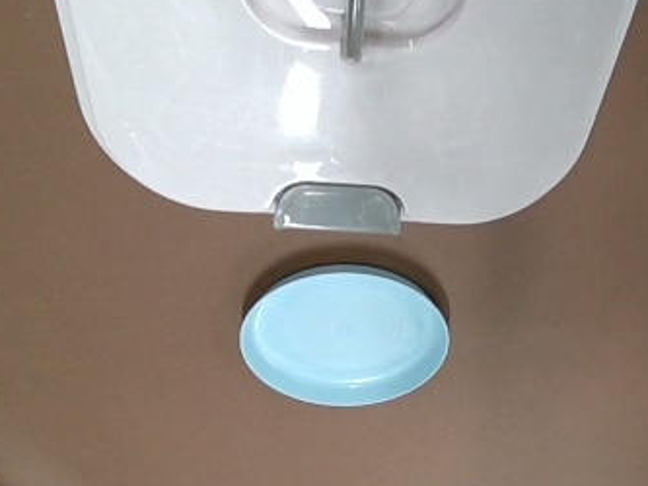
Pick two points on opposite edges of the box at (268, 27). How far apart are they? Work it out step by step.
Actual size ≈ 24.0 cm
Edges: (61, 27), (629, 27)
Size in pixels = 629 − 61 = 568 px
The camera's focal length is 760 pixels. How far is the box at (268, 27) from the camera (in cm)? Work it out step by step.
Depth = focal length × actual size ÷ size in pixels = 760 × 24.0 ÷ 568 = 32.1 cm
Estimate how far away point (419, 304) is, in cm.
65.5
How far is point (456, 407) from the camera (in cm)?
79.5
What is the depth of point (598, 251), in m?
0.64
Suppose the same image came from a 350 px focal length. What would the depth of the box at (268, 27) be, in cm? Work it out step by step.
Depth = focal length × actual size ÷ size in pixels = 350 × 24.0 ÷ 568 = 14.8 cm
